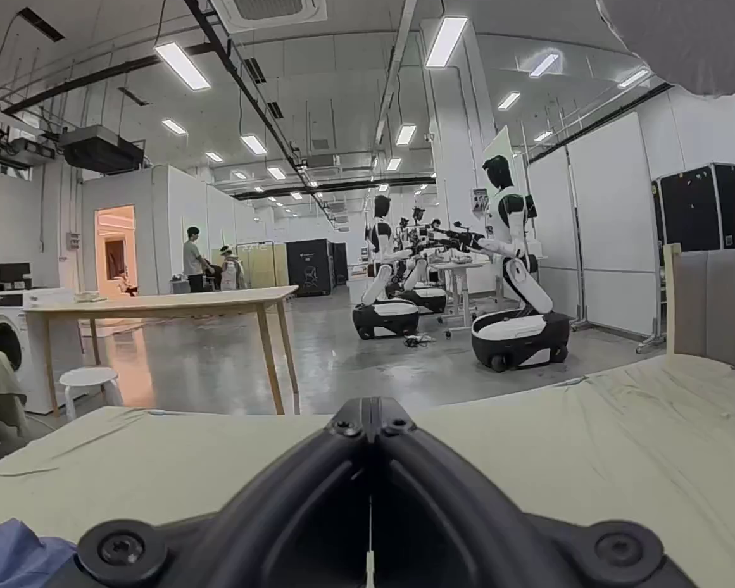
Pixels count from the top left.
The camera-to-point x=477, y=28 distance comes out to 5.3 meters.
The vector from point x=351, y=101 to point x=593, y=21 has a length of 5.7 meters.
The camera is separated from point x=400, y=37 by 4.3 meters.
